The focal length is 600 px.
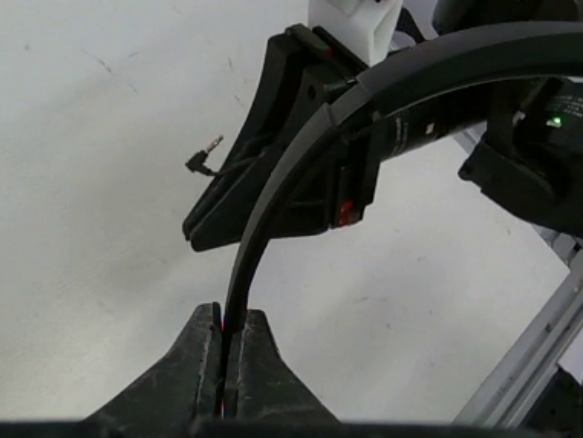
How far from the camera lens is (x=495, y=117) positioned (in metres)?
0.336

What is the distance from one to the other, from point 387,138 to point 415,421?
324mm

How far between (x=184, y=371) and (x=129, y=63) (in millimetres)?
527

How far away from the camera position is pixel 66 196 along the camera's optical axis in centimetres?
50.5

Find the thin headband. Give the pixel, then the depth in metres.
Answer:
[390,88], 0.108 metres

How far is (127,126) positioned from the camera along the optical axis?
55.1 centimetres

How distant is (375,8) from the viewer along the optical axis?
0.928ft

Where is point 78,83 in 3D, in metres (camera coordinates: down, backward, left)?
(-0.124, -0.549, 0.196)

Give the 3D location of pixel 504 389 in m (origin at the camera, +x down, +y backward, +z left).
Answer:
(0.170, -0.598, -0.211)

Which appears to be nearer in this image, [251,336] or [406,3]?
[251,336]

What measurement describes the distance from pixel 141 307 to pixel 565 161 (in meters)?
0.334

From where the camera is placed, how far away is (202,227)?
33.6cm

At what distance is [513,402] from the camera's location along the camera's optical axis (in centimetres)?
59.3

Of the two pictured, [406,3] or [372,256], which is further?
[406,3]

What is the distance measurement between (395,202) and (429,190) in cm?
4.7

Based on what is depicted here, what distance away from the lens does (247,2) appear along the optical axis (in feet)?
2.163

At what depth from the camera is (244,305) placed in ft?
0.425

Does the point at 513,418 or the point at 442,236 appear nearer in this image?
the point at 513,418
